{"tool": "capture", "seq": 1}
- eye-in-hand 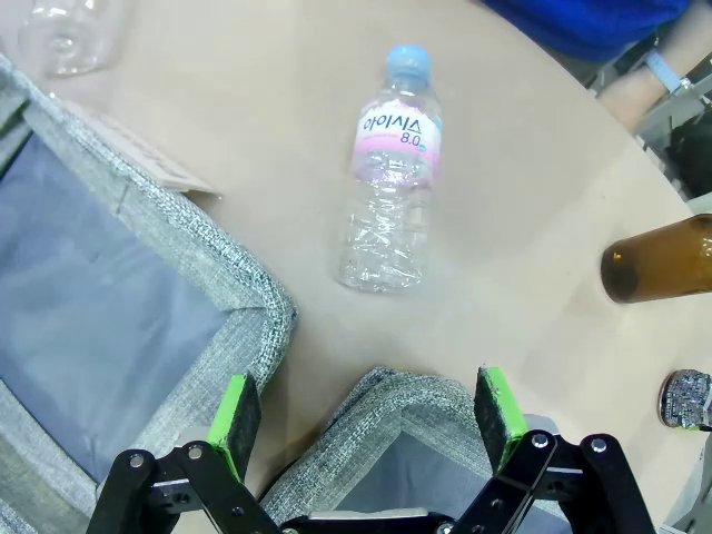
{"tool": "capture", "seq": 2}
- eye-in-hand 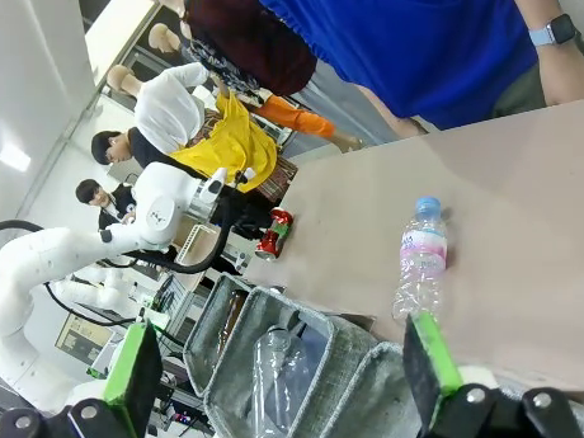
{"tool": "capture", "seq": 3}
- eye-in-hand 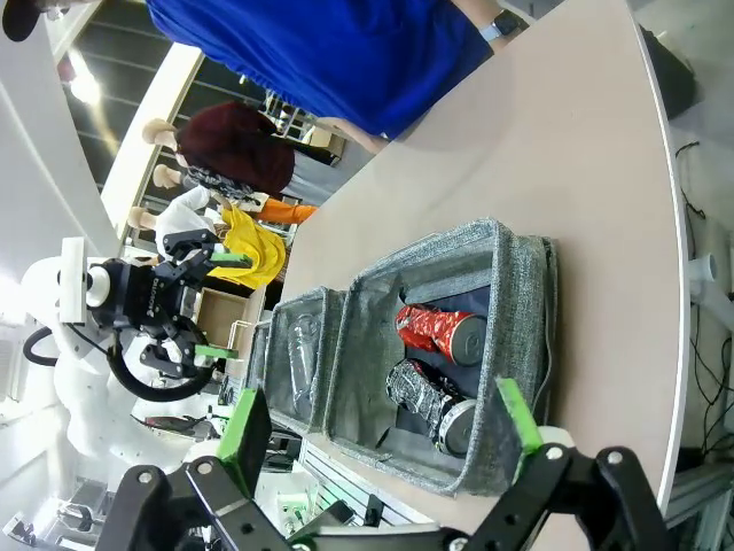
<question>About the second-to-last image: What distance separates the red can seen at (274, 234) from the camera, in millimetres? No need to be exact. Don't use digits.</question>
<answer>one thousand fifty-two millimetres</answer>
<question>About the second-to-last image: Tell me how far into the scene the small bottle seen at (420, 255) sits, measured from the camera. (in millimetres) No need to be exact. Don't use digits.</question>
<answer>five hundred four millimetres</answer>
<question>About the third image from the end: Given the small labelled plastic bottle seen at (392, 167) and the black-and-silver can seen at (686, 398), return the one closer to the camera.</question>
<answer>the small labelled plastic bottle</answer>
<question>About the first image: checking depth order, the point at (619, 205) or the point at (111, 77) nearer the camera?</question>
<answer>the point at (111, 77)</answer>
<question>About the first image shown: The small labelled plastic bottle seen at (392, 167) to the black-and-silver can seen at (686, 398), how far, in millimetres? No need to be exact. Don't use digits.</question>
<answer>three hundred thirty-five millimetres</answer>
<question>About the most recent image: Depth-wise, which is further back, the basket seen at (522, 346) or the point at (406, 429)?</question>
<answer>the point at (406, 429)</answer>
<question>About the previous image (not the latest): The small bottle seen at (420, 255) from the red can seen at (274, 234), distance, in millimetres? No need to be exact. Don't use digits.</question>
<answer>five hundred seventy-eight millimetres</answer>
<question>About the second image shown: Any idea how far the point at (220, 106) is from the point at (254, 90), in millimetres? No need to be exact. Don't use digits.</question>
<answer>three hundred sixty-four millimetres</answer>
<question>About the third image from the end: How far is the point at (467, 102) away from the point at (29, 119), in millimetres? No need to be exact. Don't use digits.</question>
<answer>three hundred fifty-six millimetres</answer>
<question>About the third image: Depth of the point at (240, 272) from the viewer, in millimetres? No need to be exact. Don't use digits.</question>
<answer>two thousand six hundred twenty millimetres</answer>
